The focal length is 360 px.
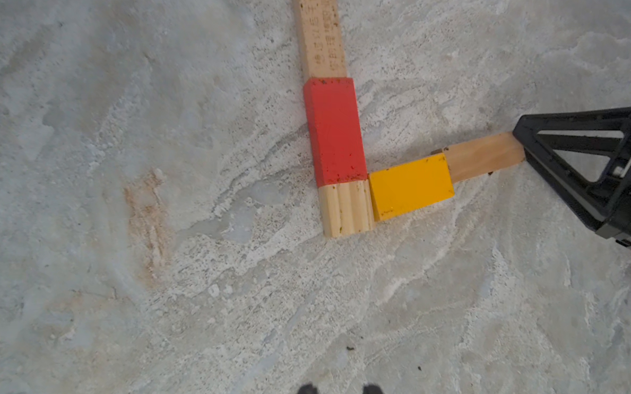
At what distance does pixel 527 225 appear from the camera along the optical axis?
0.904 feet

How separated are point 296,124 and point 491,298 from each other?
0.613ft

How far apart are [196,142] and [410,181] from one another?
0.13 metres

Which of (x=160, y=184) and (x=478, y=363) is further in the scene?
(x=478, y=363)

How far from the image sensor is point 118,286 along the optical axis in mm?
188

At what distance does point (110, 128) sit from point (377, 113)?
0.514 feet

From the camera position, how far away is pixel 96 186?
0.618ft

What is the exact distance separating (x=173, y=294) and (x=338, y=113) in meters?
0.13

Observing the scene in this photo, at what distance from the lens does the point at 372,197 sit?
0.722ft

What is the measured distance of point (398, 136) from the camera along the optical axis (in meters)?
0.24

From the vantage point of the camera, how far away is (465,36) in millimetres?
270

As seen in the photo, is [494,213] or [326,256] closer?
[326,256]

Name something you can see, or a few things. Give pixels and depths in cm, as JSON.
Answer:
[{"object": "short wood block", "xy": [482, 155], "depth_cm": 24.9}, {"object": "long wood bar", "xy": [318, 11], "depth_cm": 21.5}, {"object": "red block", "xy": [335, 129], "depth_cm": 21.3}, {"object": "yellow block", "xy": [411, 186], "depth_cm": 22.7}]

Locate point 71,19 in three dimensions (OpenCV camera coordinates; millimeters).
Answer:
(-123, -85, 191)

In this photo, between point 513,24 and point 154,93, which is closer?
point 154,93

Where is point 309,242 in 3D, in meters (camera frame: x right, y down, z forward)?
(-0.003, 0.026, 0.219)

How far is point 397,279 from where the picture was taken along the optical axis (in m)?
0.24

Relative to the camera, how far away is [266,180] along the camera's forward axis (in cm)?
21.4
